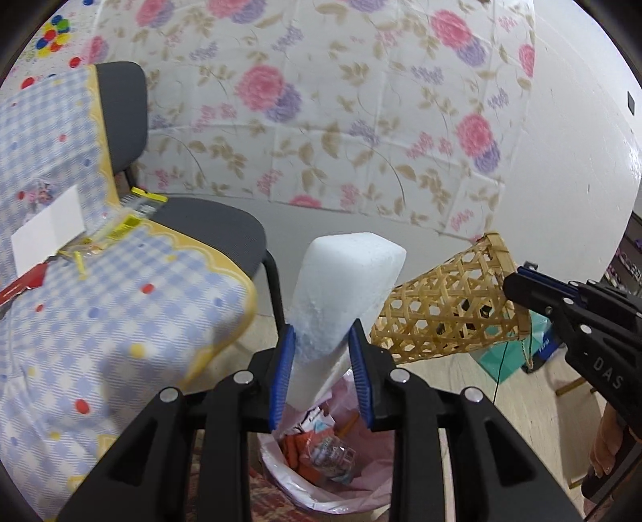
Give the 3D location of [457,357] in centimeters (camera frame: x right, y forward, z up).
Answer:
(50.9, 77.8, -31.8)

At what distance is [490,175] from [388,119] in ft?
0.986

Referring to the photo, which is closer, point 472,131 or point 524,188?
point 472,131

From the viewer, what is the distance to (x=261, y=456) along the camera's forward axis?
0.266m

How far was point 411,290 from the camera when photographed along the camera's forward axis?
185 mm

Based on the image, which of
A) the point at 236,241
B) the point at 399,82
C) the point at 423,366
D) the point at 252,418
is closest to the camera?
the point at 252,418

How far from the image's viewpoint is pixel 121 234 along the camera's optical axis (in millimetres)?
299

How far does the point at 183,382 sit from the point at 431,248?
639 mm

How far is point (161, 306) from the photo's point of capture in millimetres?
206

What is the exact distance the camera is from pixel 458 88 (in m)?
0.373

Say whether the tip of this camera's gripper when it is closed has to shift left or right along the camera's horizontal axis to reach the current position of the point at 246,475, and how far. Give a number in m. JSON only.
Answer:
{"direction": "left", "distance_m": 0.018}

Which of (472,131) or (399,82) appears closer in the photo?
(399,82)

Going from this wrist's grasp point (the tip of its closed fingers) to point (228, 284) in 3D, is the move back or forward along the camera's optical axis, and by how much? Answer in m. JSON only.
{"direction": "forward", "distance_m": 0.127}

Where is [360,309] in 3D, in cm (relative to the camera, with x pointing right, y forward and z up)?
(1.9, 11.4, -1.8)

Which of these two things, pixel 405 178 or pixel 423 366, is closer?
pixel 405 178

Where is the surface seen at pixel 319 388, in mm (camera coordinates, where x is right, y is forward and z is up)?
(0, 130, -67)

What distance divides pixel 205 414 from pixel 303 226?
57.5 cm

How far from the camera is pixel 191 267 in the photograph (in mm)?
255

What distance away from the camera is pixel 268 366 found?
8.7 centimetres

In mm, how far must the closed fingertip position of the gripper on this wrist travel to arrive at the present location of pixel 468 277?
116

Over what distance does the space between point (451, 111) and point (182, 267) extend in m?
0.595

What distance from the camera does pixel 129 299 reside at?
0.201 m

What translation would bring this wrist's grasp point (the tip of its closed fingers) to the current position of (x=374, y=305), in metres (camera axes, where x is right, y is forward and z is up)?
(0.030, 0.001, 0.016)

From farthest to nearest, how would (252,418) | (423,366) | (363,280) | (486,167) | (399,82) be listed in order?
1. (423,366)
2. (486,167)
3. (399,82)
4. (363,280)
5. (252,418)

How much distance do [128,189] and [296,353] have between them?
0.543 m

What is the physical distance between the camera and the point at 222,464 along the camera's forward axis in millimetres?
41

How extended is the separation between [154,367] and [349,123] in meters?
0.536
